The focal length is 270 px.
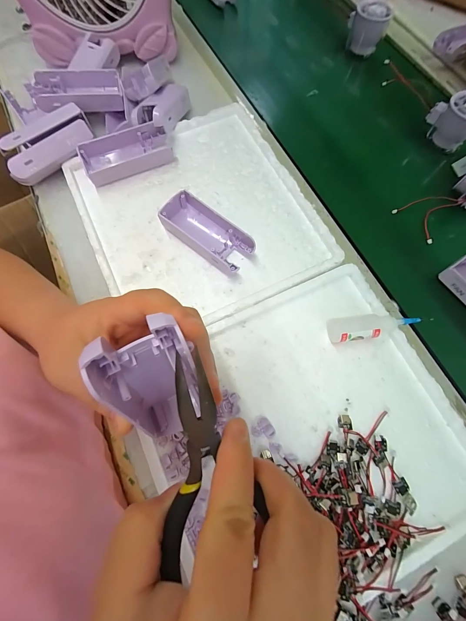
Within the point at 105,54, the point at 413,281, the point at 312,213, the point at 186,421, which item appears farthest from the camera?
the point at 105,54

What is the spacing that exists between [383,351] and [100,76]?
49.2 centimetres

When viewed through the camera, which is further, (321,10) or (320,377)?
(321,10)

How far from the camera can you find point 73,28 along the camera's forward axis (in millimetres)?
389

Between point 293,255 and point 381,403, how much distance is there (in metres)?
0.179

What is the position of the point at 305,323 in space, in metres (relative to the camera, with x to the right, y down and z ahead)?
(0.077, 0.014, 0.286)

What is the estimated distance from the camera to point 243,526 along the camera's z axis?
4.21 inches

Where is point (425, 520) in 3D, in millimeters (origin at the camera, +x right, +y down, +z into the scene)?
(164, 179, 229)

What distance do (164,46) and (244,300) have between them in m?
0.417

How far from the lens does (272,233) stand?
32.4 centimetres

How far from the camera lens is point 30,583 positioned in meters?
0.131

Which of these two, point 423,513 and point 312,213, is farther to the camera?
point 312,213

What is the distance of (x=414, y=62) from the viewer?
0.454 meters

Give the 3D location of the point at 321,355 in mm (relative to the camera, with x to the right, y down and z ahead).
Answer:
(90, 46, 275)

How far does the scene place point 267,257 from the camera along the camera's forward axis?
0.315m

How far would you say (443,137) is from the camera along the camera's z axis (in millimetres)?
387

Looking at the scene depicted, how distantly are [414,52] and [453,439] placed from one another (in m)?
0.599

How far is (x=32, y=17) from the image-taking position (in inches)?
14.96

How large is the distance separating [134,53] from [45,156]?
0.771ft

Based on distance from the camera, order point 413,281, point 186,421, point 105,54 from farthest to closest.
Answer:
1. point 105,54
2. point 413,281
3. point 186,421

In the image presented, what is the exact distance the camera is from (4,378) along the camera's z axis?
6.75 inches

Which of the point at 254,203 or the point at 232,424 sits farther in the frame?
the point at 254,203

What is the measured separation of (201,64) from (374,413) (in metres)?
0.544
